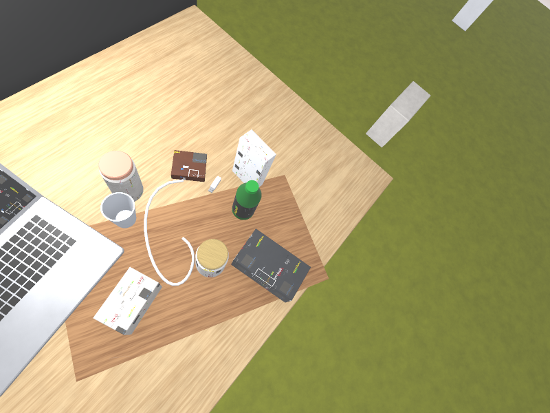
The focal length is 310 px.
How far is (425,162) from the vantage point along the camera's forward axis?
211.6 cm

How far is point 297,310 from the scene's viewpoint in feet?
5.093

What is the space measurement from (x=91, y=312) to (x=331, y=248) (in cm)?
60.0

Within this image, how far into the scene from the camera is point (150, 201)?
786mm

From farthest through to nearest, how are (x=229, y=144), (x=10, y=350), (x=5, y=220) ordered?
(x=229, y=144) → (x=5, y=220) → (x=10, y=350)

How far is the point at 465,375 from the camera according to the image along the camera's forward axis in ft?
5.358

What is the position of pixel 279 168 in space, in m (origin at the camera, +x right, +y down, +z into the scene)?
(0.013, -0.111, 0.918)

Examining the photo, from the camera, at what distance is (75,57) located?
0.872 m

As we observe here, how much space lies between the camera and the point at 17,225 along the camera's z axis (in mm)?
692

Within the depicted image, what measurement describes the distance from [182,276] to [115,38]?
0.742 m

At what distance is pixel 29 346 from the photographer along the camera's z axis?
0.619 meters

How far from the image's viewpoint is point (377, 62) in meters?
2.369

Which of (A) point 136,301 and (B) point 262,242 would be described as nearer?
(A) point 136,301

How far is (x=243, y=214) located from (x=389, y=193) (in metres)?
1.411

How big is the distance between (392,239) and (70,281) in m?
1.623

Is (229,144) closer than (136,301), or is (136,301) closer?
(136,301)

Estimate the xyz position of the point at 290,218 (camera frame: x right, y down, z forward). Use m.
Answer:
(0.043, 0.034, 0.867)

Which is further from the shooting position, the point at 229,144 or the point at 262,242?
the point at 229,144

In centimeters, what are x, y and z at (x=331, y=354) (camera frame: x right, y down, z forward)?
(27.8, 72.5, 151.3)

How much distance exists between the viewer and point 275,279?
28.88 inches

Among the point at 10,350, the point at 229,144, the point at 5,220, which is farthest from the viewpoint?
the point at 229,144

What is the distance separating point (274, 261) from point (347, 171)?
1.321 ft

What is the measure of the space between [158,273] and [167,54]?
27.02 inches
